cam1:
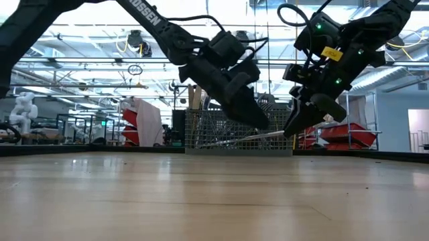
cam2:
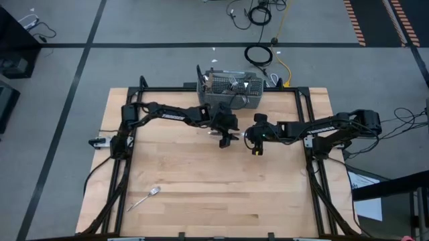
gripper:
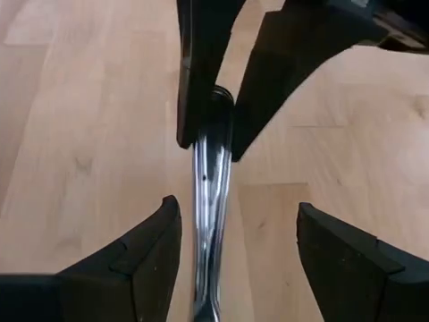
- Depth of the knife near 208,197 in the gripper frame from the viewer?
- About 11.9cm
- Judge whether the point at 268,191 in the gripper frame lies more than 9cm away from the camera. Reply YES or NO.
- YES
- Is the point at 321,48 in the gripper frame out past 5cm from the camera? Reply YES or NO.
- YES
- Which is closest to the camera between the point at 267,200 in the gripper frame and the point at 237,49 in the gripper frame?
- The point at 267,200 in the gripper frame
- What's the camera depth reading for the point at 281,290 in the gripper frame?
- About 15.7cm
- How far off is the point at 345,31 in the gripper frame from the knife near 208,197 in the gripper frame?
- About 8.3cm
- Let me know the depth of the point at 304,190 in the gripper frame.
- About 18.8cm
